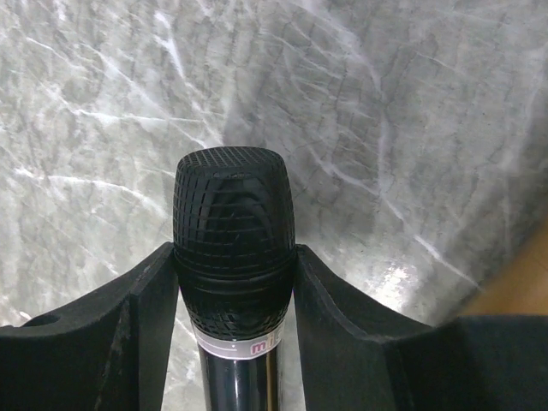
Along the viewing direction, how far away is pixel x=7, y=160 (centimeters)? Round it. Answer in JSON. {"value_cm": 18}
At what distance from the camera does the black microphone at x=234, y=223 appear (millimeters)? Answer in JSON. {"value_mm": 112}
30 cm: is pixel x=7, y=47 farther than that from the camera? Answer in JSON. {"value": false}
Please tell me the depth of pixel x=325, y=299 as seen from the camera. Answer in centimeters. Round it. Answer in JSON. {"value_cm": 9}
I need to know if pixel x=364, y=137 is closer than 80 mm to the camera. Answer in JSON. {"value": false}
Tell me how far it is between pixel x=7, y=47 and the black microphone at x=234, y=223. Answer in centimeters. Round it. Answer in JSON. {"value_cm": 14}
